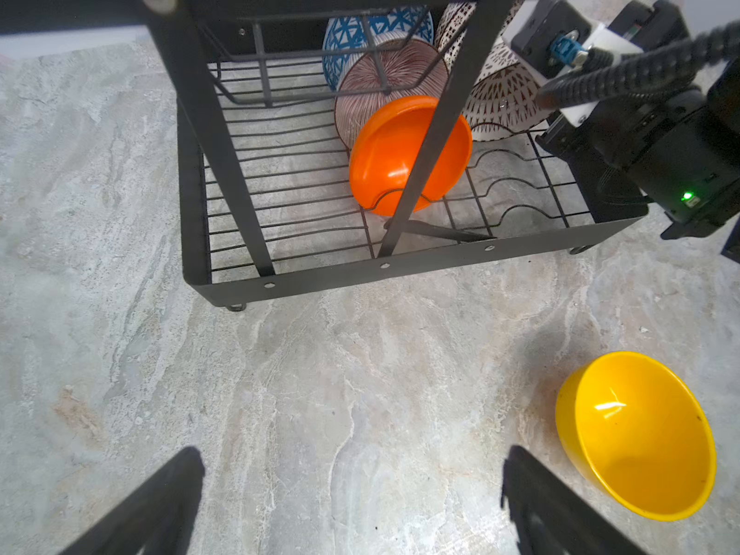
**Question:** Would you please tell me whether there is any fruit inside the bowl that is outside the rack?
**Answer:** No, that bowl appears to be empty.

**Question:** Is it more than 200 mm from the camera to the orange bowl @ <392, 154>?
**Answer:** Yes.

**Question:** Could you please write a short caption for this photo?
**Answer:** A robot's wrist camera looks down on a black dish rack holding bowls, with another bowl sitting on the counter nearby.

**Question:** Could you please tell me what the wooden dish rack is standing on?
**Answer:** The dish rack actually looks like black metal rather than wood, and it is standing on a grey, stone-patterned surface.

